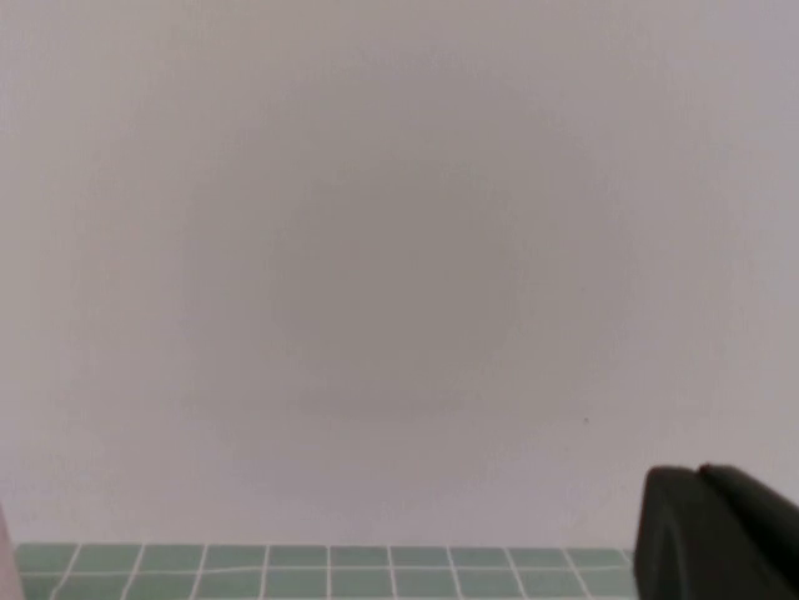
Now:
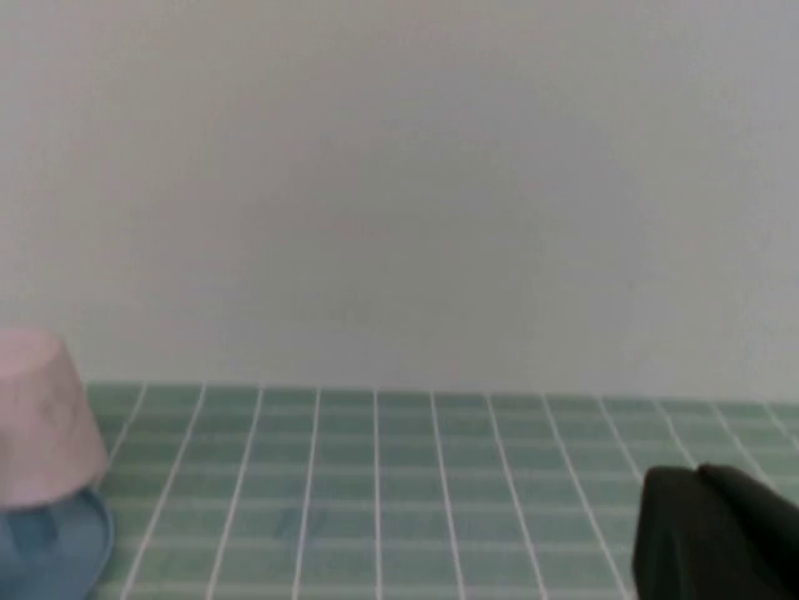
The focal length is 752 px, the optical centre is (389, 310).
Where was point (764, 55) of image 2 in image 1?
[689, 204]
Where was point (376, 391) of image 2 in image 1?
[329, 547]
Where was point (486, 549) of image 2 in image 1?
out of view
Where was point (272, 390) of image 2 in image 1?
[218, 548]
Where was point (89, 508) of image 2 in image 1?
out of view
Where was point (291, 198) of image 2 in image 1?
[244, 341]
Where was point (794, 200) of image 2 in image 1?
[734, 340]
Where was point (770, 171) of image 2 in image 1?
[708, 312]
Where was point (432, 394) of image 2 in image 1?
[389, 549]
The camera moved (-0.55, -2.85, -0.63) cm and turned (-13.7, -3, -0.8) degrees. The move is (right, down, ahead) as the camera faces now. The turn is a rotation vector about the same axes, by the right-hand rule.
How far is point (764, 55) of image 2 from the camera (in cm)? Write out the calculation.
Same point in image 1: (689, 204)
Lens distortion: small
Without the rotation = (689, 204) rotated by (13.7, 3, 0.8) degrees = (761, 10)
Shift in y = 10 − 55 = -45 px
Pixels from centre = 10 − 310 = -300 px
Depth = (focal length × move down − pixels from centre × move ahead) ÷ shift = (752 × (-2.85) − (-300) × (-0.63)) ÷ (-45) = (-2143.2 − 189) ÷ (-45) = -2332.2 ÷ (-45) = 51.8 cm
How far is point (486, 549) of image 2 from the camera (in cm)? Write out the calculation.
Same point in image 1: out of view, so can't triangulate
Depth by eye ≈ 47.5 cm
